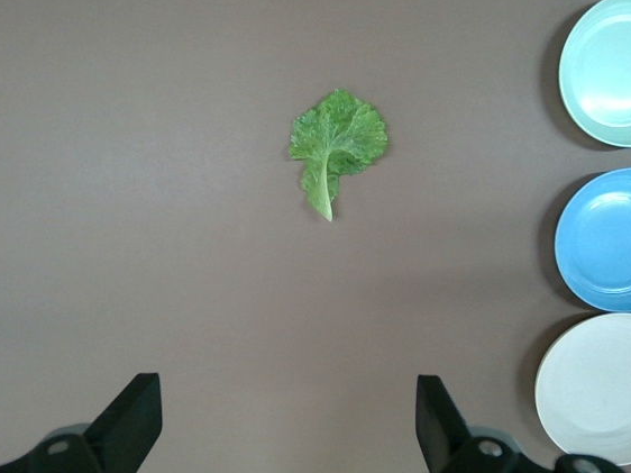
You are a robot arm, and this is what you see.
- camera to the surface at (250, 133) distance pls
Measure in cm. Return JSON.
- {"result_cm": 60.0}
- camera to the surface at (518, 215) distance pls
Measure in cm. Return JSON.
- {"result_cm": 60.8}
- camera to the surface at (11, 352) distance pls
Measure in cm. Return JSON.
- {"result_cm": 64.0}
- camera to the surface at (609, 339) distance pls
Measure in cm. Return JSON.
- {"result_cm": 61.7}
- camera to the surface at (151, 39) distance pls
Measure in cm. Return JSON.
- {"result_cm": 58.7}
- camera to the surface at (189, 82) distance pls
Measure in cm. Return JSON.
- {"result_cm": 59.3}
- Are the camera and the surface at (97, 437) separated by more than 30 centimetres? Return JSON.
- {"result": false}
